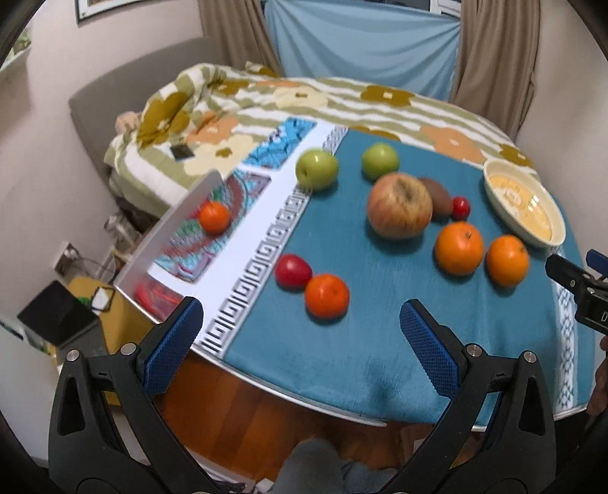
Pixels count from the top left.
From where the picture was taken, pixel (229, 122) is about 884 mm away.
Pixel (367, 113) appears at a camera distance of 872 mm.
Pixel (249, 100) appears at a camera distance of 967 mm.
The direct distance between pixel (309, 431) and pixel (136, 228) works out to 1249 mm.
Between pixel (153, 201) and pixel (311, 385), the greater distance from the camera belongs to pixel (153, 201).
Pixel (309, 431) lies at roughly 627 mm from the camera.
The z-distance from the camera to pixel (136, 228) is 1024 mm.
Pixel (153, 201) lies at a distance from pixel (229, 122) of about 459 mm.
